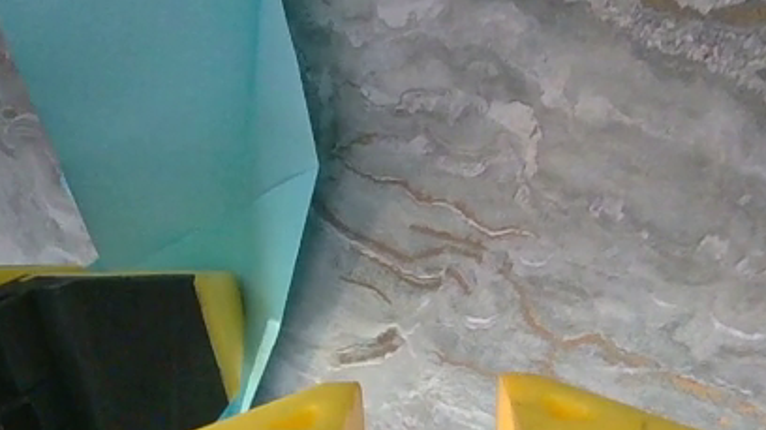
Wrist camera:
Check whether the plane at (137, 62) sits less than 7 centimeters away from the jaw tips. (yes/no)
No.

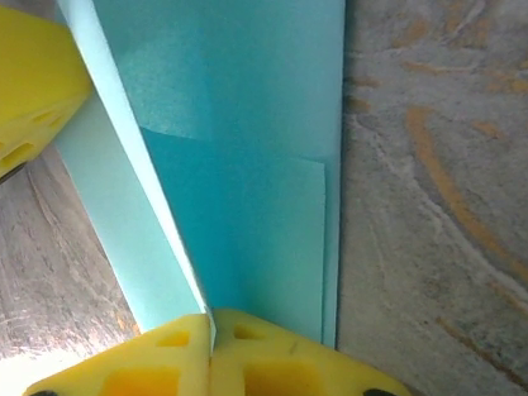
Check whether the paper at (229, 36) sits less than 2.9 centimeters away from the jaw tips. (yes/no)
No.

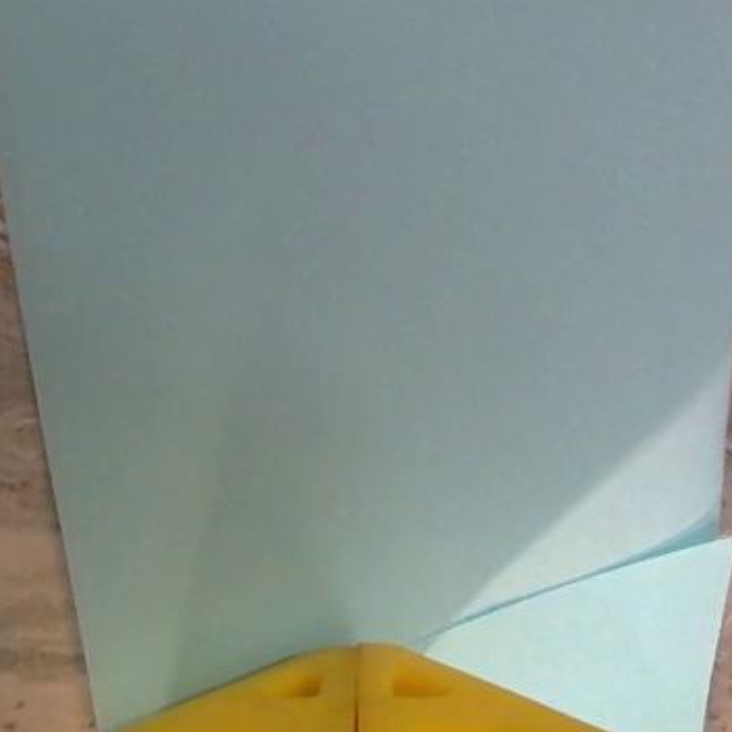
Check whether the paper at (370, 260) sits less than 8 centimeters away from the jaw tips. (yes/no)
Yes.

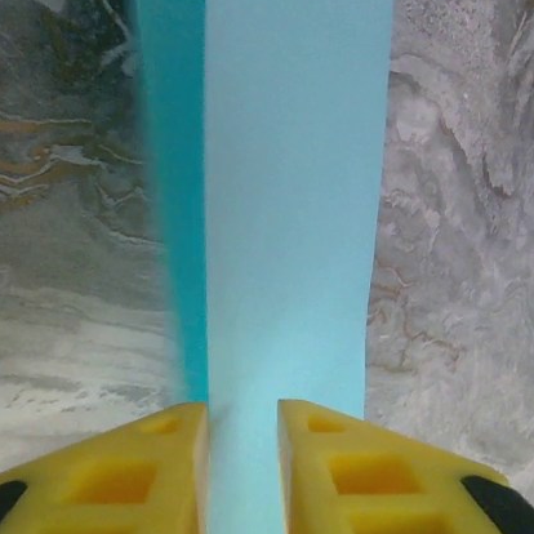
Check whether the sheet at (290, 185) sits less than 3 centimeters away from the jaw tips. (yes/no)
No.

